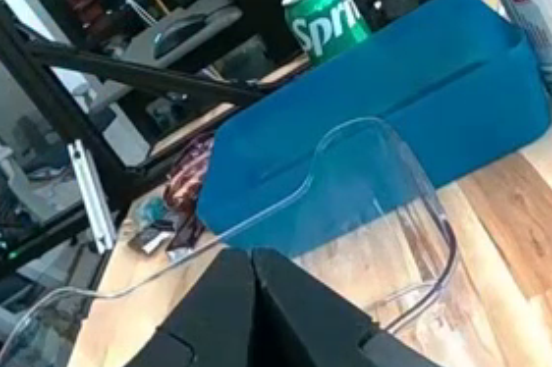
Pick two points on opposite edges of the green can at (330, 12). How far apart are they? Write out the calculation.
Physical size ≈ 6.5 cm
Edge pixels: (293, 35), (352, 0)
Size in pixels = √((352 − 293)² + (35 − 0)²) = 69 px
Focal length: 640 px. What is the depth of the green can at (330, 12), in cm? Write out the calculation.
Depth = focal length × physical size ÷ size in pixels = 640 × 6.5 ÷ 69 = 60.3 cm
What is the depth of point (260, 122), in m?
0.61
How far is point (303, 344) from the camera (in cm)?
7.1
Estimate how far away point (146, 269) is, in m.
0.62
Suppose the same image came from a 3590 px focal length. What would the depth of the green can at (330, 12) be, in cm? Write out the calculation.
Depth = focal length × physical size ÷ size in pixels = 3590 × 6.5 ÷ 69 = 338.2 cm
